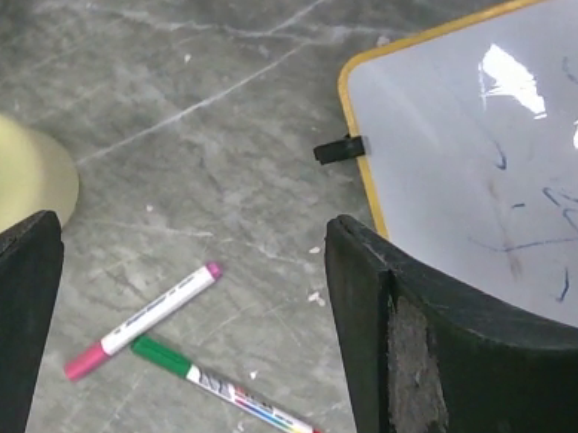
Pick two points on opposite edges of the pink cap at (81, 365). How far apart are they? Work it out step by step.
Actual size: about 2.9 cm
Edges: (66, 376), (103, 350)
Size in the image = sqrt((103 - 66)^2 + (376 - 350)^2) = 45 px
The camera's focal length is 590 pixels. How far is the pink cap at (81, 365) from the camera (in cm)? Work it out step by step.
Distance = focal length * actual size / size in the image = 590 * 2.9 / 45 = 38.0 cm
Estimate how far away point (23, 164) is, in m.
0.288
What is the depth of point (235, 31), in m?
0.416
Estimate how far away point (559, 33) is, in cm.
32.4
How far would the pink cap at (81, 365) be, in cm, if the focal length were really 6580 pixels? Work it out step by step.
Distance = focal length * actual size / size in the image = 6580 * 2.9 / 45 = 424.0 cm
